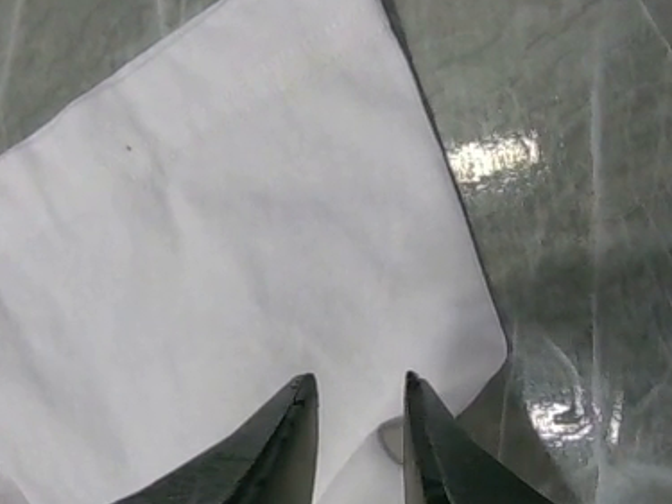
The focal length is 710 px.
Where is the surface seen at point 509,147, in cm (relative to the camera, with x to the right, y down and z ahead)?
(3.8, -2.3, 15.3)

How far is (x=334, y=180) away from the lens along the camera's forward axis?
176 mm

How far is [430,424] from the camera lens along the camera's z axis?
109 mm

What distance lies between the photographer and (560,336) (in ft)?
0.515

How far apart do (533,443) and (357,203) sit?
0.238ft

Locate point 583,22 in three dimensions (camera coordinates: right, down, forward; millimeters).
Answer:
(49, -46, 140)

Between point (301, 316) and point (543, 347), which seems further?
point (301, 316)

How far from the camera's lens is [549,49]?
0.145 meters

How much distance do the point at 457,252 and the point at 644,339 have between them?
4.6 centimetres

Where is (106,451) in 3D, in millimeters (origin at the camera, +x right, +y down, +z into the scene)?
(-81, 70, 249)

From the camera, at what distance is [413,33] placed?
0.521 feet

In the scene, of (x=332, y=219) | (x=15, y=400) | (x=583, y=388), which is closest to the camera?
(x=583, y=388)

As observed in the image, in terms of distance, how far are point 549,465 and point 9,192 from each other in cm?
18.8

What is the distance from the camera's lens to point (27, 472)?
27.4cm

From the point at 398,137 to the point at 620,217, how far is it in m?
0.053

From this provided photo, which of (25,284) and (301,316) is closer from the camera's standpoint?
(301,316)

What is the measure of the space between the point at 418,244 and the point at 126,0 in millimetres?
104

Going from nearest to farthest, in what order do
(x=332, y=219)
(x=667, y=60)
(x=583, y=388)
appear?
(x=667, y=60) < (x=583, y=388) < (x=332, y=219)

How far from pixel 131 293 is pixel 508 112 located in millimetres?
130

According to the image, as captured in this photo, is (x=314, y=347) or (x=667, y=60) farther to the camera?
(x=314, y=347)

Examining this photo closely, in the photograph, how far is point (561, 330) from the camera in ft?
0.513

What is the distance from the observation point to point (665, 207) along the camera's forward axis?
13.9 centimetres

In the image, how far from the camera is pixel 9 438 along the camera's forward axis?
10.74 inches
